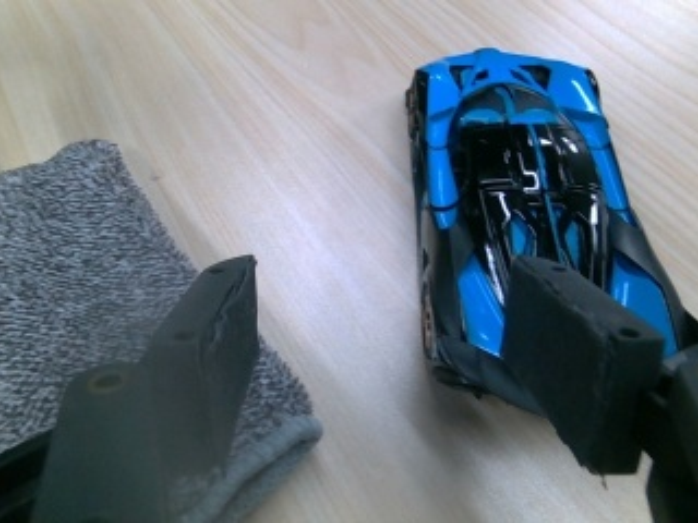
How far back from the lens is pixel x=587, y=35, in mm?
Maybe 224 mm.
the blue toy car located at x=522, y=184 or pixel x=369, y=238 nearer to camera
The blue toy car located at x=522, y=184 is nearer the lens.
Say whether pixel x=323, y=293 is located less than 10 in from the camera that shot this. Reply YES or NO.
YES
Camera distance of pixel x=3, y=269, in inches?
Somewhere near 5.4 in.
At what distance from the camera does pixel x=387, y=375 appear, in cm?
14.6 cm, roughly.
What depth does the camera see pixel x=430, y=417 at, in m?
It's about 0.139 m away.
